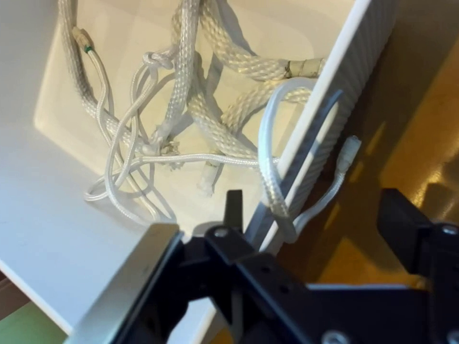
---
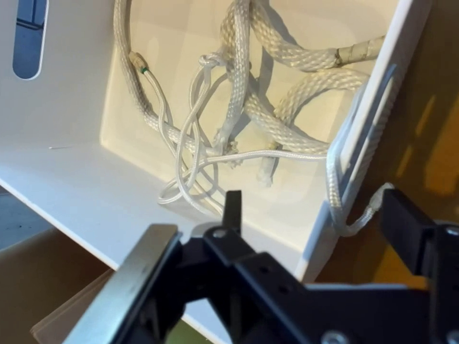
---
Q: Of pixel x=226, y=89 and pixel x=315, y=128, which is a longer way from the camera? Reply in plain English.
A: When pixel x=226, y=89 and pixel x=315, y=128 are compared by camera distance, the farther is pixel x=226, y=89.
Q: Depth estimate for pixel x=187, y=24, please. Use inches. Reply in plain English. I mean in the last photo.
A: From the look of it, pixel x=187, y=24 is 16.6 inches from the camera.
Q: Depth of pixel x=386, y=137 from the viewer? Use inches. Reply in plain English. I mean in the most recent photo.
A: The distance between the camera and pixel x=386, y=137 comes out to 12.0 inches.
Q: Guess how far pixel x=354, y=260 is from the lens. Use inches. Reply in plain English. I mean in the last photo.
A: From the look of it, pixel x=354, y=260 is 12.9 inches from the camera.
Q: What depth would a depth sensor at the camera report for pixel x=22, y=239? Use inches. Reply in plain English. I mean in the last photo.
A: The camera is separated from pixel x=22, y=239 by 24.2 inches.
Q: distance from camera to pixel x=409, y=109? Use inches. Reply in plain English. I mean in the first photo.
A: The camera sees pixel x=409, y=109 at a depth of 10.3 inches.
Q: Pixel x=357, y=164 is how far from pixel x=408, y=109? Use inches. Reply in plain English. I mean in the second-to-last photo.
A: Measured in 3D, the distance from pixel x=408, y=109 to pixel x=357, y=164 is 2.2 inches.
